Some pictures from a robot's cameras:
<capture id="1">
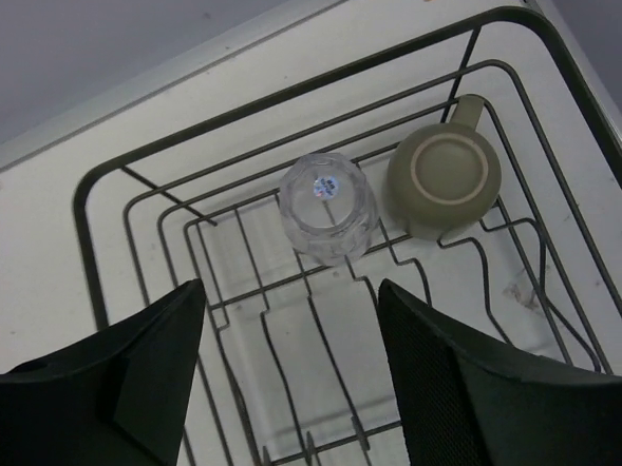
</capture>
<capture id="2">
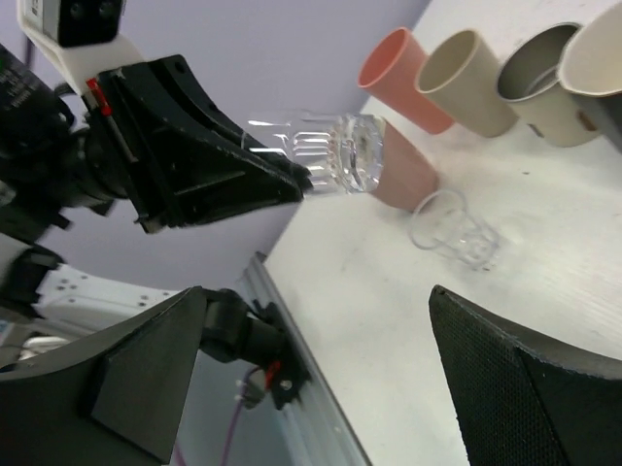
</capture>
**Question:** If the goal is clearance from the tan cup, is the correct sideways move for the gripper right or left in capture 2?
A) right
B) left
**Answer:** B

